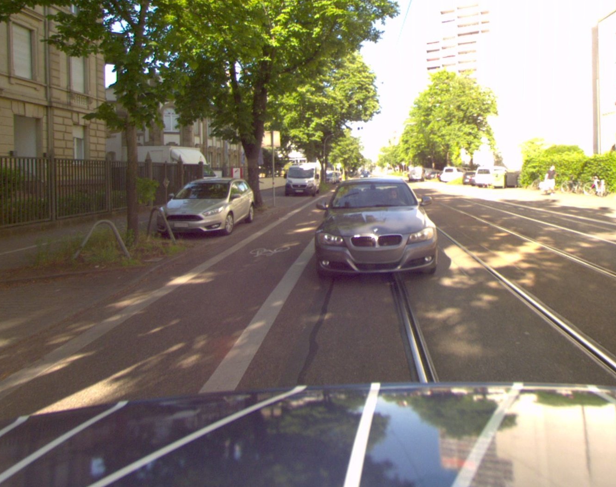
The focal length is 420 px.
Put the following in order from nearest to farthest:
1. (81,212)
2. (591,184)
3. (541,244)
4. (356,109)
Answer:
(541,244) → (81,212) → (591,184) → (356,109)

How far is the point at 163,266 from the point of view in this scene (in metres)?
8.51

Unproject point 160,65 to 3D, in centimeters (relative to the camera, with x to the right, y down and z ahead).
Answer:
(-301, -373, 891)

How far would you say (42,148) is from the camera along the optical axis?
20.7m

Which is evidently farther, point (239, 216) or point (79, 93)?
point (79, 93)

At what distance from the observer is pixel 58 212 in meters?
13.2

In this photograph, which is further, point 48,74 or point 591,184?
point 48,74

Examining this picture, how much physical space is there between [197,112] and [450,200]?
40.8 ft

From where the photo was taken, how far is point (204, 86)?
1481 cm

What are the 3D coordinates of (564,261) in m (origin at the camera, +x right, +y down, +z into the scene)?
(4.55, 0.34, 6.93)

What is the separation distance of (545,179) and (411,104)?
42.4 m

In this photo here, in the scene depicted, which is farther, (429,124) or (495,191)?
(429,124)

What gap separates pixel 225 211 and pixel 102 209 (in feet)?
19.6

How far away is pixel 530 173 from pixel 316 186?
49.1 ft

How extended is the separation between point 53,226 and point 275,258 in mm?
7407

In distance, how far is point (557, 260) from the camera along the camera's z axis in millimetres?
6934

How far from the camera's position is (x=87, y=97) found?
22.9 meters

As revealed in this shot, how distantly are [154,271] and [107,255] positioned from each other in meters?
1.23

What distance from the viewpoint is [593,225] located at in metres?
10.8

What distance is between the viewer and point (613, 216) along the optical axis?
12.5m

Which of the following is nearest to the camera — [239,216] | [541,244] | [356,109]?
[541,244]

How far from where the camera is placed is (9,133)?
1887 centimetres

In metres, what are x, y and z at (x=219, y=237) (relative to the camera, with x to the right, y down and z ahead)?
(-2.11, -0.22, 11.33)
